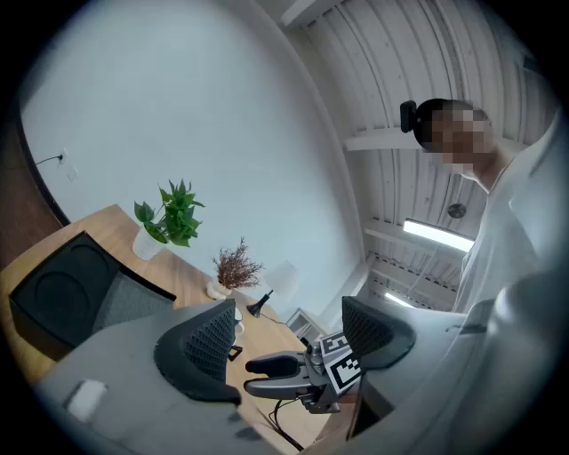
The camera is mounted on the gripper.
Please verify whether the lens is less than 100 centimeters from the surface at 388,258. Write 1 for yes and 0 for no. 0
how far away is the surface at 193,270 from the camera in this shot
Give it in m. I'd estimate 0.56 meters.
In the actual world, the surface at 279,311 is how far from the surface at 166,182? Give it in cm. About 203 centimeters apart.
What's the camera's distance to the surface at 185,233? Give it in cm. About 41 centimeters.
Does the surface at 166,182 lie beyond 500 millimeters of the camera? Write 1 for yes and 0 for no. 1
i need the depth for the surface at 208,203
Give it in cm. It's 100 centimeters away.
